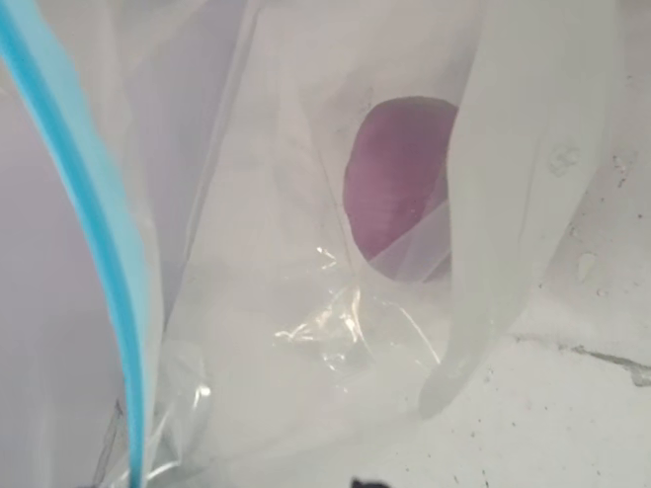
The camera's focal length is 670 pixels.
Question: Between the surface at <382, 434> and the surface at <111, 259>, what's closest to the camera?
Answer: Going with the surface at <111, 259>.

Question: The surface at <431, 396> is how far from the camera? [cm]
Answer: Maybe 32.3 centimeters.

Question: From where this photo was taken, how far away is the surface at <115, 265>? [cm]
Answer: The surface at <115, 265> sits about 9.5 centimeters away.

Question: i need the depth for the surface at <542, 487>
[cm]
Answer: Estimated at 27.9 centimeters.

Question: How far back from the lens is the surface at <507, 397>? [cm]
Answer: It's about 29.5 centimeters away.

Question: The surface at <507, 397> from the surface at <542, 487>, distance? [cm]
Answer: That's roughly 3.2 centimeters.

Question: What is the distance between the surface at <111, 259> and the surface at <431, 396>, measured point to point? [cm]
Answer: 24.8 centimeters or so.

